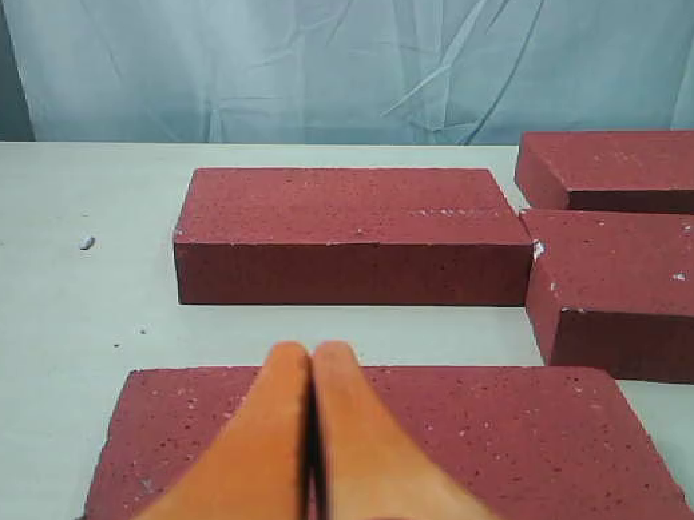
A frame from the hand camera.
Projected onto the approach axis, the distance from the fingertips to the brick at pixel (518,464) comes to 12.3 cm.
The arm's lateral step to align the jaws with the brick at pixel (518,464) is 8.8 cm right.
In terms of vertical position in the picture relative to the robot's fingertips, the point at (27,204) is further up.
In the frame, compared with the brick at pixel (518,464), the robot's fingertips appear higher.
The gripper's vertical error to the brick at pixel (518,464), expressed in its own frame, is 12.2 cm down.
